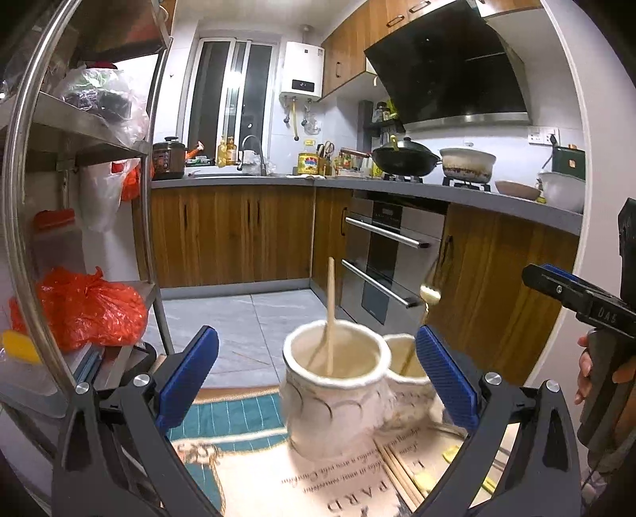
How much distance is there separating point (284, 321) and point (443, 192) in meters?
1.08

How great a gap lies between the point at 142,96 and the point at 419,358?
0.62 m

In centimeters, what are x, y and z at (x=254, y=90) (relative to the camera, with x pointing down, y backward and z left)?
(-155.2, -178.2, 54.8)

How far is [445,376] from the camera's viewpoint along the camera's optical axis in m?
0.08

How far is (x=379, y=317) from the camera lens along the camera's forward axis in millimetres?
1007

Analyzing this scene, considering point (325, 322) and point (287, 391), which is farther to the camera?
point (325, 322)

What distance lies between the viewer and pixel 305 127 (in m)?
1.92

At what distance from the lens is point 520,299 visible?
0.42 meters

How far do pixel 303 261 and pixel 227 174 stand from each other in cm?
90.6

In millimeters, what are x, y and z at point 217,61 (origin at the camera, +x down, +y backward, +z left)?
(-1813, -1543, 882)

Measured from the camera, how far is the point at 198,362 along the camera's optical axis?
0.285 feet

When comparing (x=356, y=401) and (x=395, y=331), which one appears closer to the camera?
(x=356, y=401)

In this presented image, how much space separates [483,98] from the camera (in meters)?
0.75

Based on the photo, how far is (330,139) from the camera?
1.87m

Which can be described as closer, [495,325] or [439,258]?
[495,325]

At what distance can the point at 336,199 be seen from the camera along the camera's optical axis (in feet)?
4.31

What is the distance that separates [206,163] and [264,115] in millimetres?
680
